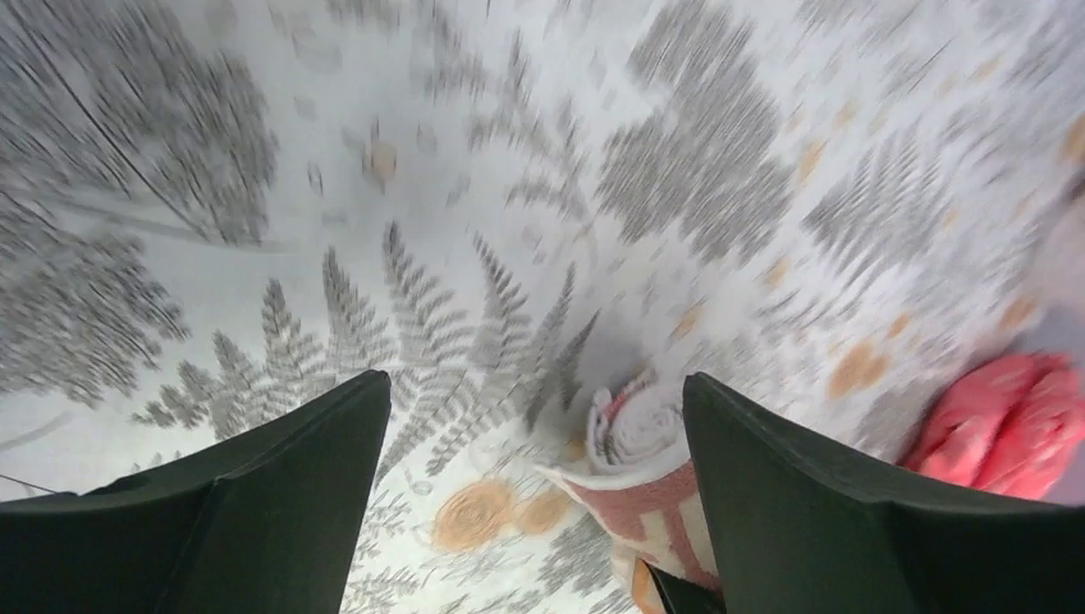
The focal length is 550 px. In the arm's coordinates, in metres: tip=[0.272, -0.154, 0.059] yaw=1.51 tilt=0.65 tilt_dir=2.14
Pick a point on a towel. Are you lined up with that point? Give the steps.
Towel: at (631, 480)
Where the gripper would land if it went straight down: (453, 302)
Offset right in the picture ≈ 0.038 m
Offset up in the picture ≈ -0.056 m
Picture right, in the arm's axes = (cos(yaw), sin(yaw)) = (cos(1.51), sin(1.51)) = (0.061, 0.998)
Picture up, in the arm's axes = (-sin(yaw), cos(yaw)) = (-0.998, 0.061)
Move = offset right × picture right + offset up × picture up = 0.038 × (0.061, 0.998) + (-0.056) × (-0.998, 0.061) = (0.058, 0.035) m
New position = tip + move = (0.272, -0.154) + (0.058, 0.035) = (0.330, -0.119) m
Length of the move = √(0.058² + 0.035²) = 0.068 m
Lined up (within 0.02 m)? 0.068 ≥ 0.02, so no
